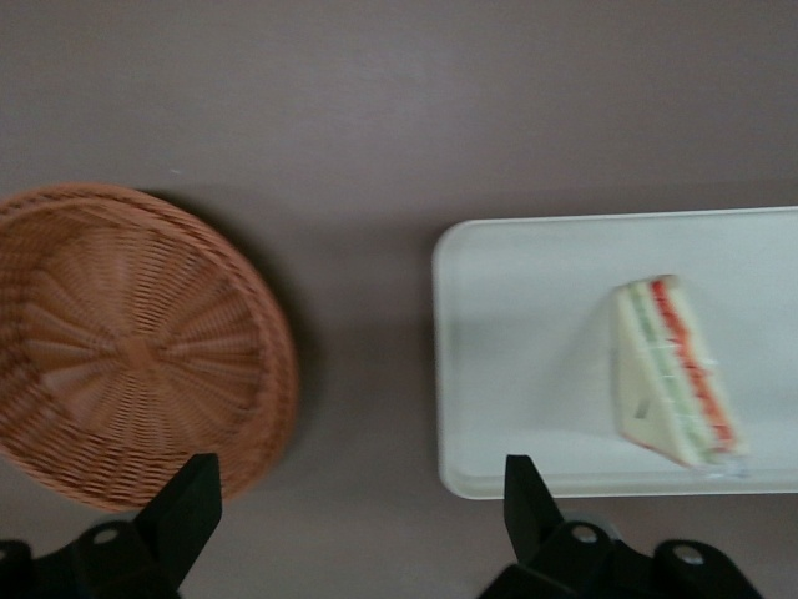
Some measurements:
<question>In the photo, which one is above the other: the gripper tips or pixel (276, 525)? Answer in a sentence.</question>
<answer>The gripper tips appear above pixel (276, 525) in the photo.</answer>
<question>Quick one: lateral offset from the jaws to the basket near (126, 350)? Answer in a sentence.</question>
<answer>Relative to the jaws, the side-to-side position of the basket near (126, 350) is 9 in to the left.</answer>
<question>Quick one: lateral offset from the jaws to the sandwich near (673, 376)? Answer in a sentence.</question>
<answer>Relative to the jaws, the side-to-side position of the sandwich near (673, 376) is 8 in to the right.</answer>
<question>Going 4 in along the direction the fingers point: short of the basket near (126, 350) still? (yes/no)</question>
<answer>yes</answer>
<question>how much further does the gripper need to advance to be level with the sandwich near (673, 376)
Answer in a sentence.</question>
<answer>For the fingertips to be even with the sandwich near (673, 376), the arm must advance 8 in.</answer>
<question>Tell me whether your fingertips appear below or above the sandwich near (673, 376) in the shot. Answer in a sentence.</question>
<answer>The fingertips appear below the sandwich near (673, 376) in the shot.</answer>
